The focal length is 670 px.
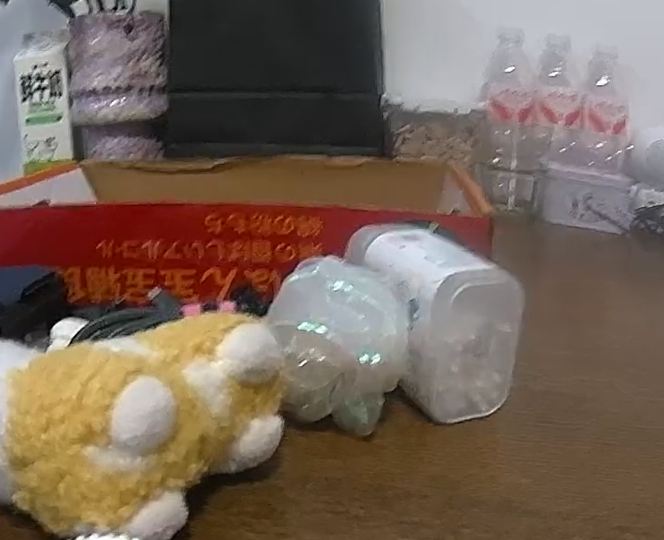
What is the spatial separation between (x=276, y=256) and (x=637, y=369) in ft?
0.692

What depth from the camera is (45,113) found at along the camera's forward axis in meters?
0.838

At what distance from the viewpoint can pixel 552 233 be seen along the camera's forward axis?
68.2 cm

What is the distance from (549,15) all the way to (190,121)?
0.489m

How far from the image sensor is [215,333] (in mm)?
215

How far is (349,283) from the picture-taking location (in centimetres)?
26.4

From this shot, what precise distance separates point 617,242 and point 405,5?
404 mm

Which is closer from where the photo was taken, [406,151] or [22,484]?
[22,484]

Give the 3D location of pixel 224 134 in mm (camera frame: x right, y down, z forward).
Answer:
(-126, -168, 801)

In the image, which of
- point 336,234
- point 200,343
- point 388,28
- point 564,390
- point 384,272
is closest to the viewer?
point 200,343

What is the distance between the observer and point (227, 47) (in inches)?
30.62

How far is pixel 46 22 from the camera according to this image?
2.983ft

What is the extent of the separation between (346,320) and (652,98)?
760 millimetres

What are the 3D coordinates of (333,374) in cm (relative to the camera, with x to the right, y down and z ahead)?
(0.1, 3.8, 23.9)

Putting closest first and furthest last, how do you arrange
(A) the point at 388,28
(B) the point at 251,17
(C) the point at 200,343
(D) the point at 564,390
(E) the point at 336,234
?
(C) the point at 200,343, (D) the point at 564,390, (E) the point at 336,234, (B) the point at 251,17, (A) the point at 388,28

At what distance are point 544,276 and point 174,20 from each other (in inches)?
21.22

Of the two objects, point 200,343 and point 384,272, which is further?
point 384,272

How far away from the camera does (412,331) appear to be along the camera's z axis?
272mm

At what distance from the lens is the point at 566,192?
0.738 metres

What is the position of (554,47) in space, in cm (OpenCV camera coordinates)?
(29.2, -29.9, 80.3)

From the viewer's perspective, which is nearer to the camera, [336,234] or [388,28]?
[336,234]

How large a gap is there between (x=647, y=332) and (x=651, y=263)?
0.221 meters

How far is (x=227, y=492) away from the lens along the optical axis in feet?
0.724
